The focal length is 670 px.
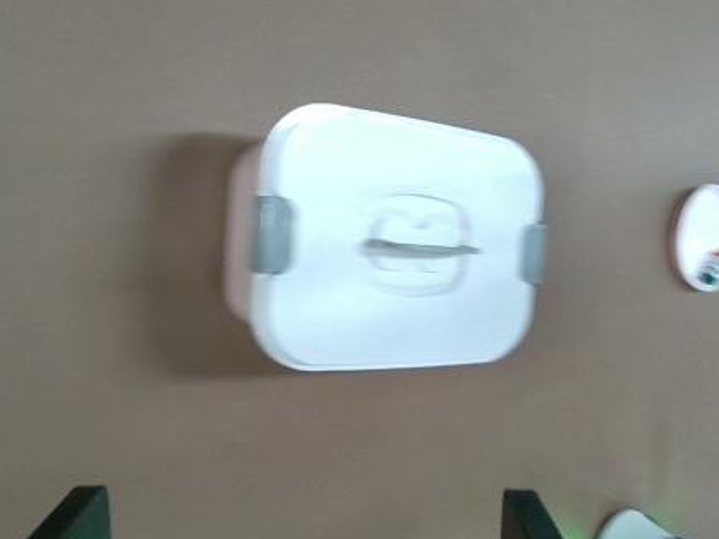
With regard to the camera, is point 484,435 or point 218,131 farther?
point 484,435

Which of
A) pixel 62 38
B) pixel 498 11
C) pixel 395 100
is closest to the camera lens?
pixel 62 38

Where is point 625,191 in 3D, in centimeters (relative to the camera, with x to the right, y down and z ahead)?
(41.0, -12.0, 103.2)

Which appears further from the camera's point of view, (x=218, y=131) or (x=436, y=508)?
(x=436, y=508)

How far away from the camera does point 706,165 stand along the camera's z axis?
1.137 m

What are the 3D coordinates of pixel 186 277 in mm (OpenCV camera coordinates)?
(-178, 8, 678)

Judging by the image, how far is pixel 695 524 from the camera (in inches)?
48.05

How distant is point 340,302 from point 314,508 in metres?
0.310

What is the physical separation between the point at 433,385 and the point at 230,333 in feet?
0.953

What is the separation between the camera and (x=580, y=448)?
1027 millimetres

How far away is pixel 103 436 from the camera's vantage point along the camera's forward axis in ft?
2.120

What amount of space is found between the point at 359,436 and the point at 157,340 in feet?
0.917

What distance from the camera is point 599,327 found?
102.7 centimetres

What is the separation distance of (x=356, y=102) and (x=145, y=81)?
24.0 cm

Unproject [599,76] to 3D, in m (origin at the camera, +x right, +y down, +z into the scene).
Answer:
(0.351, -0.282, 0.979)

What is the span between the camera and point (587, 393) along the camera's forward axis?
102.6 cm

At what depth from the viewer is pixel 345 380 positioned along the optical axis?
789mm

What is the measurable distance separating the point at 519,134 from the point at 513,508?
81.8 centimetres

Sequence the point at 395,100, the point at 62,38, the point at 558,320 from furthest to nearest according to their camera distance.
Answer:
the point at 558,320 > the point at 395,100 > the point at 62,38

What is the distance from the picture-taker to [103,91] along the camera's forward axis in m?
0.623

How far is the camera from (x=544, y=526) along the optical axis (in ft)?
0.432

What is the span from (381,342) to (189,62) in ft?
1.107

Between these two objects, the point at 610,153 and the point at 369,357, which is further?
the point at 610,153
